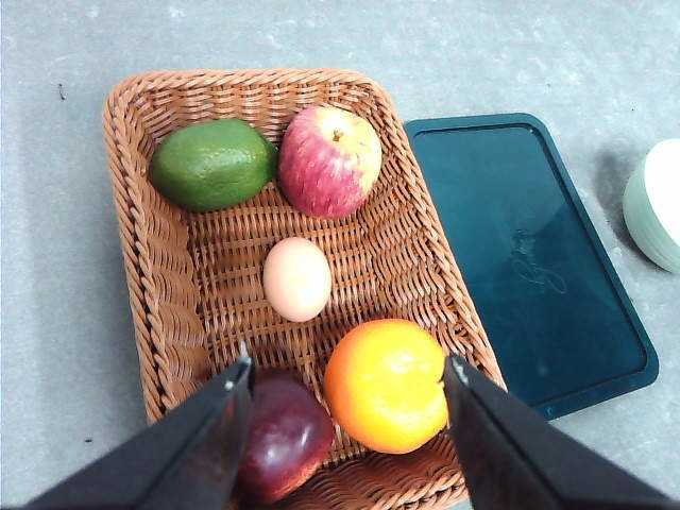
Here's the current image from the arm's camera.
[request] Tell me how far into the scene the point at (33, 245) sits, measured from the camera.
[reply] Somewhere near 31.6 centimetres.
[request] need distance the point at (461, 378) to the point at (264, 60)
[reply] It comes to 39.2 centimetres.
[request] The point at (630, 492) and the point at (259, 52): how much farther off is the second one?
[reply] My estimate is 36.3 centimetres.
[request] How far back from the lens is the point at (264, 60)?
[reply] The camera is 43.2 centimetres from the point at (264, 60).
